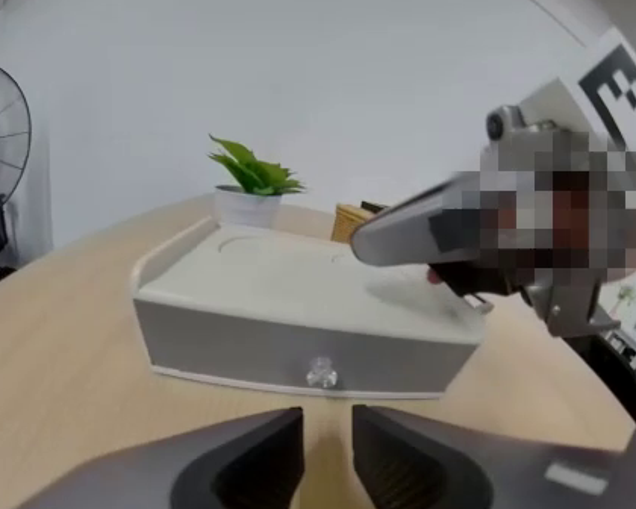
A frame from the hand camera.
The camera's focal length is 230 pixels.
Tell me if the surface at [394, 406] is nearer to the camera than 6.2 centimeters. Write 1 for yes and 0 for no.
0
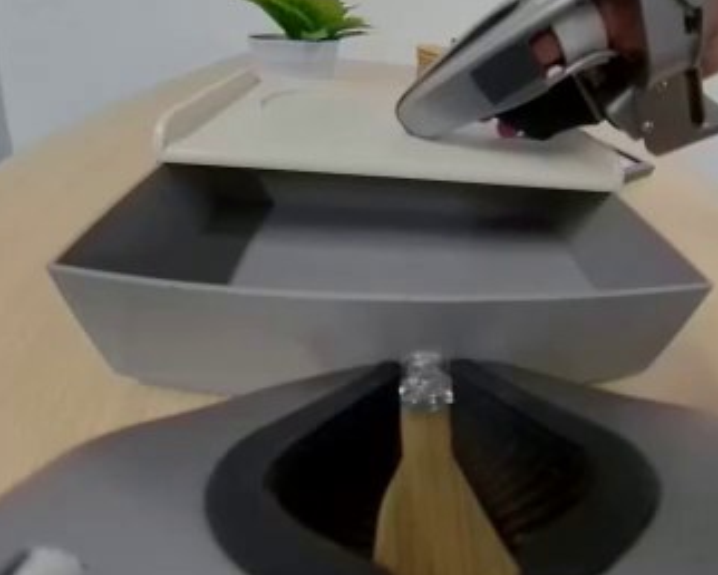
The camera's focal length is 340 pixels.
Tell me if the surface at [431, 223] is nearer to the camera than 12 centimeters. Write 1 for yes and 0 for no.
0
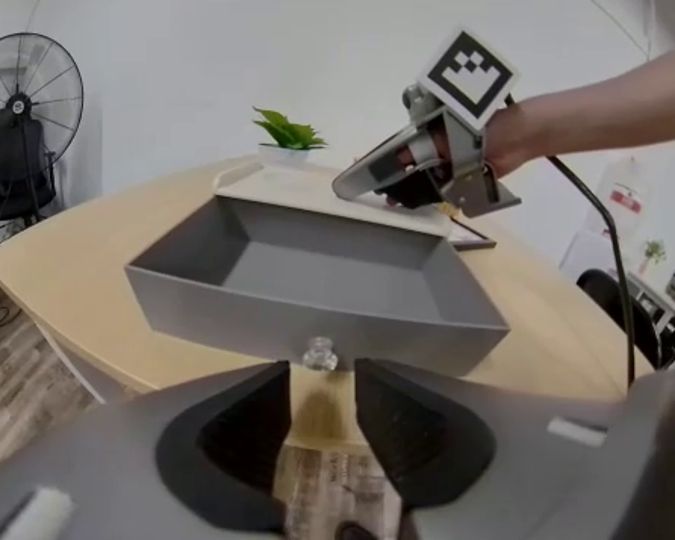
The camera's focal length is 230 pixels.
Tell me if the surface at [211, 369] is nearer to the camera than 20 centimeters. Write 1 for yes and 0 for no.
1
